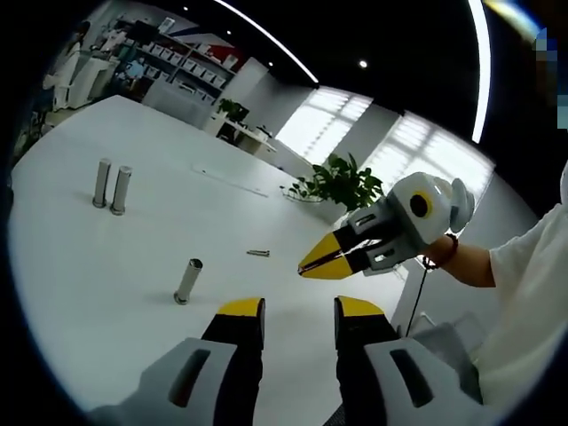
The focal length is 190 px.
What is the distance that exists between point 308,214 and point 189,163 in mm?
548

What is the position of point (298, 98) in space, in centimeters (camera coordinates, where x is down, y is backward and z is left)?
(-308.8, -420.1, -4.7)

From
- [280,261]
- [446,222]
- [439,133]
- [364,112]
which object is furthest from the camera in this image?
[364,112]

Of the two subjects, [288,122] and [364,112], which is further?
[288,122]

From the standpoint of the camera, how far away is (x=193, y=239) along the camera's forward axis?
0.255 meters

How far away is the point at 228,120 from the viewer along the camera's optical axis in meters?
2.822

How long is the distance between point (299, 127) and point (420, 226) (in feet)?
13.995

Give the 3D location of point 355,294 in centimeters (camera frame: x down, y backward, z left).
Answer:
(21.2, -46.7, -16.0)

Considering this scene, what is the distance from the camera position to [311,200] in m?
0.939

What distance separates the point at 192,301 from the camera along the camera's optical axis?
0.173 metres

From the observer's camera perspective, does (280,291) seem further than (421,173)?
Yes

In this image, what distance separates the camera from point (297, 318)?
263mm

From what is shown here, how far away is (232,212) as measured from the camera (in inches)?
16.00

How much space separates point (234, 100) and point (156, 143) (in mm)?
5220

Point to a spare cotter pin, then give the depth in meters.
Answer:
(259, 252), 0.351 meters

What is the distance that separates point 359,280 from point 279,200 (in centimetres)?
42.1

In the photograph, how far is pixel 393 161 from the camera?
2485 millimetres

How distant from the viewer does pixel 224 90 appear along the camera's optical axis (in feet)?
13.239
